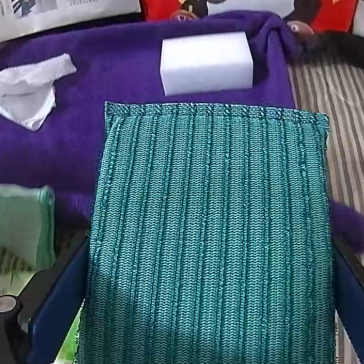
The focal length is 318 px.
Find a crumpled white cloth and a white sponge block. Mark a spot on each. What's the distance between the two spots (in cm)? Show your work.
Crumpled white cloth: pixel (27, 95), depth: about 28.2 cm
White sponge block: pixel (205, 64), depth: about 26.7 cm
Difference in the image plane: about 18.2 cm
Depth difference = 28.2 - 26.7 = 1.5 cm
Total distance = sqrt(difference in the image plane^2 + depth difference^2) = sqrt(18.2^2 + 1.5^2) = 18.3 cm
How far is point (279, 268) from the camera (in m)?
0.094
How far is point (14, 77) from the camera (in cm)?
29.1
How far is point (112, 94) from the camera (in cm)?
29.2
